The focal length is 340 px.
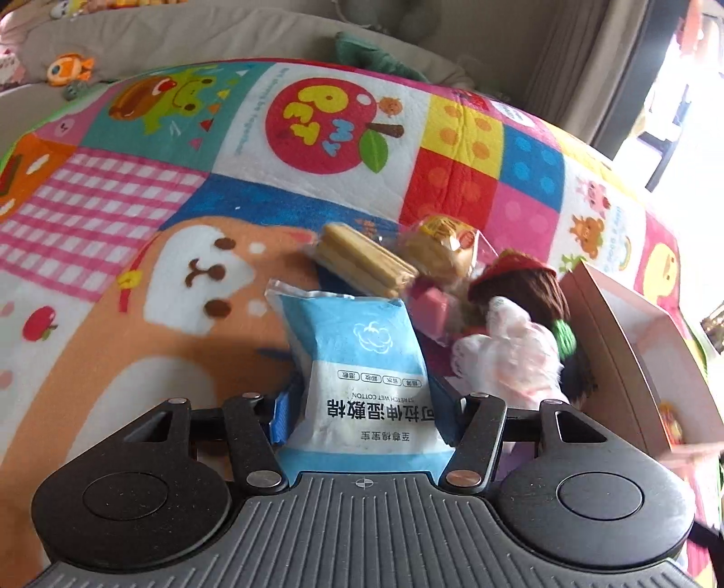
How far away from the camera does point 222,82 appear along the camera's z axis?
310 millimetres

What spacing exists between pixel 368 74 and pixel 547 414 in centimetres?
42.1

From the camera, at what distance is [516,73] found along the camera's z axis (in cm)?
86.3

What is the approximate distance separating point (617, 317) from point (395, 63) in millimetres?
748

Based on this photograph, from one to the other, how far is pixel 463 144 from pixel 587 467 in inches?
14.32

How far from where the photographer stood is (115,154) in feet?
0.907

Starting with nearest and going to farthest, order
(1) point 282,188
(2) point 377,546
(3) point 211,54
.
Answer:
(2) point 377,546
(1) point 282,188
(3) point 211,54

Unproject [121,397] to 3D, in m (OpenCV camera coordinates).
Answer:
(-0.120, 0.049, 0.131)

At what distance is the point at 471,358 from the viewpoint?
176 mm

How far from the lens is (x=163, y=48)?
2.251 ft

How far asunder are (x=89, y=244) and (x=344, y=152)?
0.257 metres

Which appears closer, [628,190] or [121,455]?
[121,455]

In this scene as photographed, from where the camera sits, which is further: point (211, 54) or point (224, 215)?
point (211, 54)

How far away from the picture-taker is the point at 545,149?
1.213ft

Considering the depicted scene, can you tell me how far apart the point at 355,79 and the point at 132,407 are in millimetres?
391

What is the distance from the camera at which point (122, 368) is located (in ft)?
0.467

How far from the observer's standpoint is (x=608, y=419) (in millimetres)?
183

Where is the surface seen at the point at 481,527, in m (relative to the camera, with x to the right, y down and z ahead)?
(0.021, 0.040, 0.047)

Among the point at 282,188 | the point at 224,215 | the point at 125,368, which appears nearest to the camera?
the point at 125,368

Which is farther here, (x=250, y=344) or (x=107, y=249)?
(x=107, y=249)

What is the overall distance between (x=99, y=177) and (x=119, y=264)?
0.528 feet

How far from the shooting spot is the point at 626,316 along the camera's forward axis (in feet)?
0.991

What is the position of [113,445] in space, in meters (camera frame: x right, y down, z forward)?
(-0.061, 0.036, 0.060)
